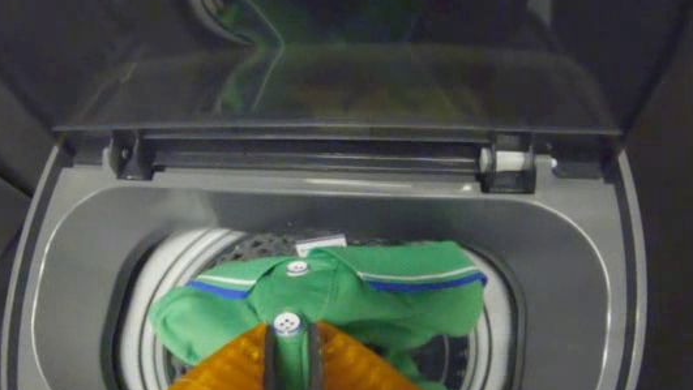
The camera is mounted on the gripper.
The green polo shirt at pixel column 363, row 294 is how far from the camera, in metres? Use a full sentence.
The green polo shirt at pixel column 363, row 294 appears at a camera distance of 0.150 m.
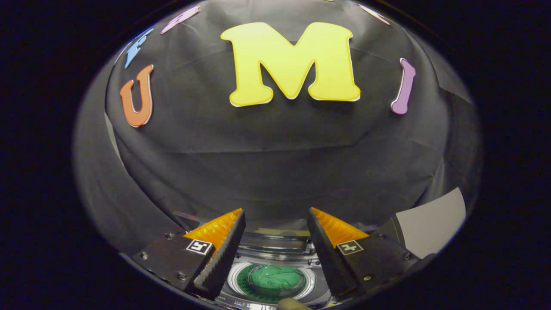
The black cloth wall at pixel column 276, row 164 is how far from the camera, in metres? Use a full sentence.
The black cloth wall at pixel column 276, row 164 appears at a camera distance of 0.471 m.
